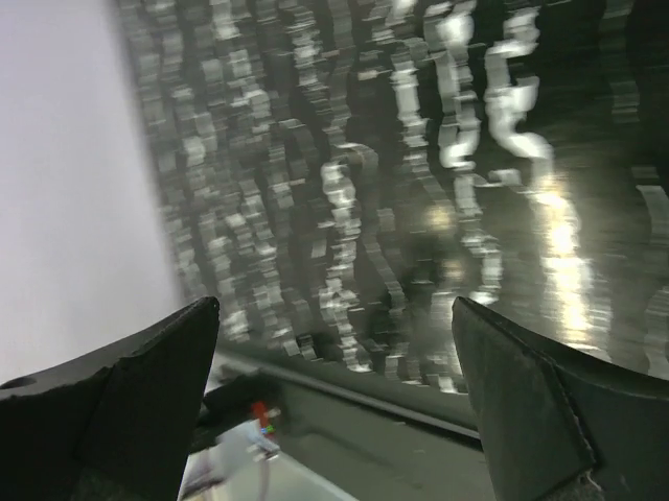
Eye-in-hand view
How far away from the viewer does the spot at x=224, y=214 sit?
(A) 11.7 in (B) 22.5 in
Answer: B
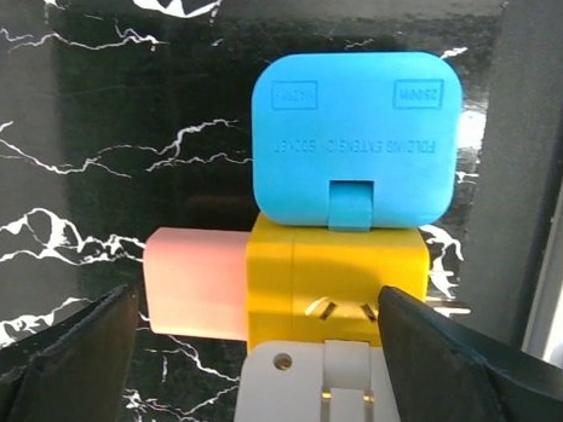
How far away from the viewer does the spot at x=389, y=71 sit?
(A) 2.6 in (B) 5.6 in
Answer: B
